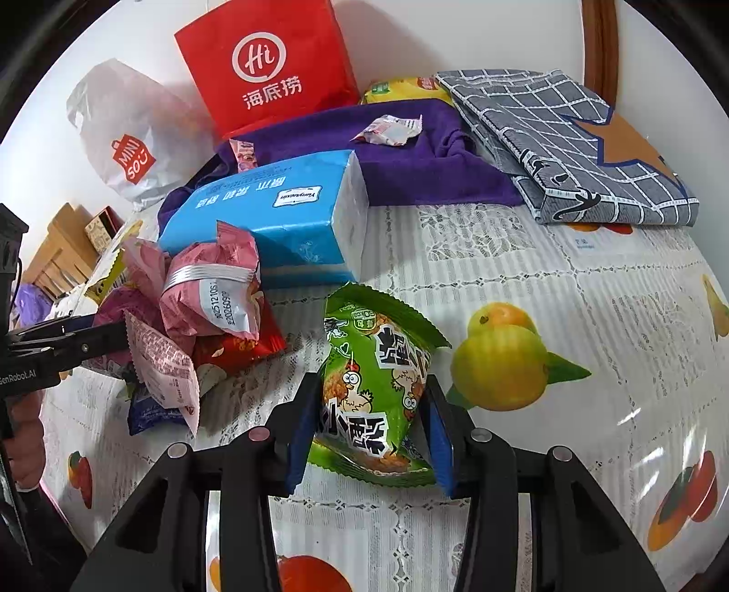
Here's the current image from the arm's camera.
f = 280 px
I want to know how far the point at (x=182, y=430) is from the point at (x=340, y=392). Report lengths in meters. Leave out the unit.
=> 0.125
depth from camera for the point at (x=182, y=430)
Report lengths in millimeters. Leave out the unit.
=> 134
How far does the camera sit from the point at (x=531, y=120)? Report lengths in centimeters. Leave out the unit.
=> 23.7
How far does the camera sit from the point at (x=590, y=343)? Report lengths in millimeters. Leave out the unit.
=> 122
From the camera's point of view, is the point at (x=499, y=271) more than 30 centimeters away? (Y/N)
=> N
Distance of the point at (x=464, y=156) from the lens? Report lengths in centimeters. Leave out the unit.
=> 18.0
